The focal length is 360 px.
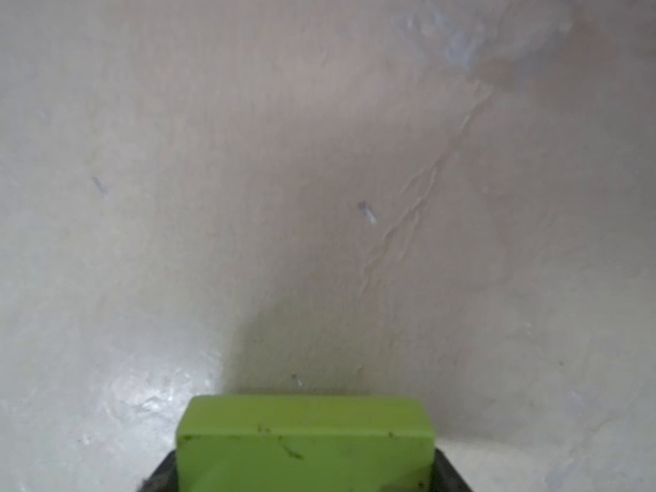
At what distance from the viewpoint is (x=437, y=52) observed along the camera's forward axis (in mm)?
103

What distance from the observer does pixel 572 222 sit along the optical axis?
0.363 ft

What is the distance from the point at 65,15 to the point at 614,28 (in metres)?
0.147

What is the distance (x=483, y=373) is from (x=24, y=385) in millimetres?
146

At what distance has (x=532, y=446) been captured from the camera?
4.66 inches

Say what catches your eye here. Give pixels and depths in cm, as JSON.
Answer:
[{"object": "green block", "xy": [303, 487], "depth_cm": 8.2}]

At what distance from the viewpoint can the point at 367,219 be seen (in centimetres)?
10.7

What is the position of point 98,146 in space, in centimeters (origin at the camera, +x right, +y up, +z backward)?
(-6.6, 2.7, -10.1)

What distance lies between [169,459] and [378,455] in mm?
51

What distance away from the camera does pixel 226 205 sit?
4.12 inches

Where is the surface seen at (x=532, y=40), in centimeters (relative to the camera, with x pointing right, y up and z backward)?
(5.4, 5.1, -10.4)

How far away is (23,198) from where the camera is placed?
10.1 cm

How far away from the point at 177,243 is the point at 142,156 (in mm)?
25

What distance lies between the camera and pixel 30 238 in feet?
0.336

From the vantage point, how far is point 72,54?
98mm

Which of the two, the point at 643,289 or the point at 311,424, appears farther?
the point at 643,289
